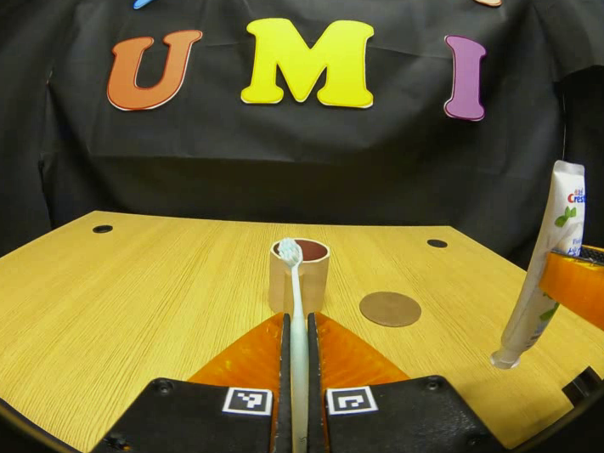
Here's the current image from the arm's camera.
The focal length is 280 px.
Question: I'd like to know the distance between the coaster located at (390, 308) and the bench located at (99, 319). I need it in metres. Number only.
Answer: 0.387

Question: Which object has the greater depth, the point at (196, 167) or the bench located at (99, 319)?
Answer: point at (196, 167)

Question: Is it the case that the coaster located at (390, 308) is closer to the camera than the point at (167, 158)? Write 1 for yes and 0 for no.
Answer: 1

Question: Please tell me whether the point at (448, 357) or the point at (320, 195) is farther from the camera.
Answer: point at (320, 195)

